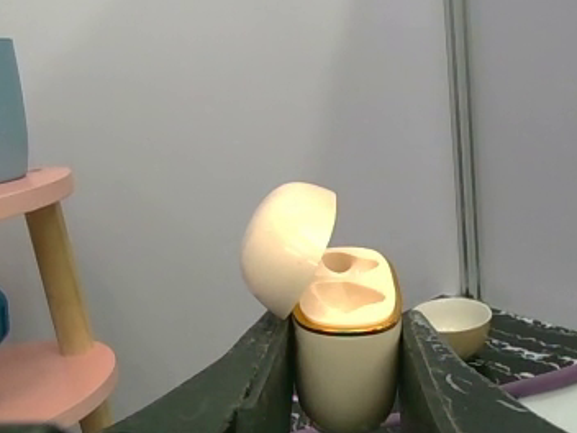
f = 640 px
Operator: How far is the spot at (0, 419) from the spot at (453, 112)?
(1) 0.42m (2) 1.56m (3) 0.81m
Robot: (3)
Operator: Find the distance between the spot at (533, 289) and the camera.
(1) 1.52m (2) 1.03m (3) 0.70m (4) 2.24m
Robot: (2)
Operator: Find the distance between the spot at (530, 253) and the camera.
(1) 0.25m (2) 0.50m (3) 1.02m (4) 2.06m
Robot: (3)
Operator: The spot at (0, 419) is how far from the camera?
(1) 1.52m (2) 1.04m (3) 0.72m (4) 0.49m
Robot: (4)
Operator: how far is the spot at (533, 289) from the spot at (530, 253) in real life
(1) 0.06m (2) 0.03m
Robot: (1)
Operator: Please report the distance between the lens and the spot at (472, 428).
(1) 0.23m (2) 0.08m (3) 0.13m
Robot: (2)
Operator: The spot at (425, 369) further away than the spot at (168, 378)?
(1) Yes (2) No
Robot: (2)
